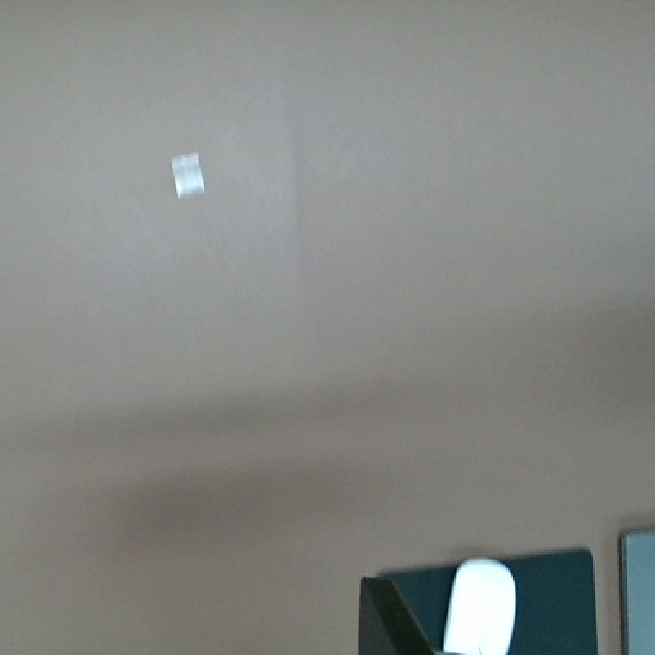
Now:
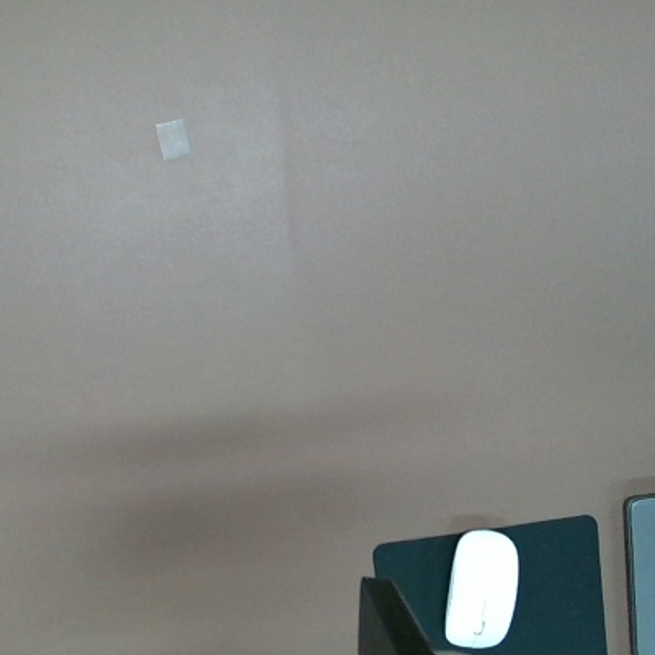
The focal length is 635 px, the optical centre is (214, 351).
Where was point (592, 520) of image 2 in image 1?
[587, 553]
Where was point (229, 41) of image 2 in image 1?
[245, 80]
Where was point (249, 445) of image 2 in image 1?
[254, 472]
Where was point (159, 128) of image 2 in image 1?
[174, 164]
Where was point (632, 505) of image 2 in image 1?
[628, 540]
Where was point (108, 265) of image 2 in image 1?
[121, 295]
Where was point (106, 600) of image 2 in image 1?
[112, 620]
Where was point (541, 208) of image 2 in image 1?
[546, 249]
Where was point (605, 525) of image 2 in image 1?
[600, 559]
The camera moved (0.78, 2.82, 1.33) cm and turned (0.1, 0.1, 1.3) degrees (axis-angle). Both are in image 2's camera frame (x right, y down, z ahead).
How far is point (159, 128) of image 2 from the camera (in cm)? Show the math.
Match in image 1: (174, 164)
Lens distortion: small
Corrected for the turn = (174, 164) rotated by (-0.1, -0.1, -1.3) degrees = (169, 166)
Parallax in y = 166 - 128 = 38 px
Pixels from centre = 166 - 351 = -185 px
Depth = (focal length * move down - pixels from centre * move ahead) / parallax = (635 * 2.82 - (-185) * 1.33) / 38 = (1790.7 - (-246.05)) / 38 = 2036.75 / 38 = 53.6 cm
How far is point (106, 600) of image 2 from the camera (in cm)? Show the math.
Match in image 1: (112, 620)
Lens distortion: small
Corrected for the turn = (112, 620) rotated by (-0.1, -0.1, -1.3) degrees = (117, 624)
Parallax in y = 624 - 600 = 24 px
Pixels from centre = 624 - 351 = 273 px
Depth = (focal length * move down - pixels from centre * move ahead) / parallax = (635 * 2.82 - 273 * 1.33) / 24 = (1790.7 - 363.09) / 24 = 1427.61 / 24 = 59.5 cm
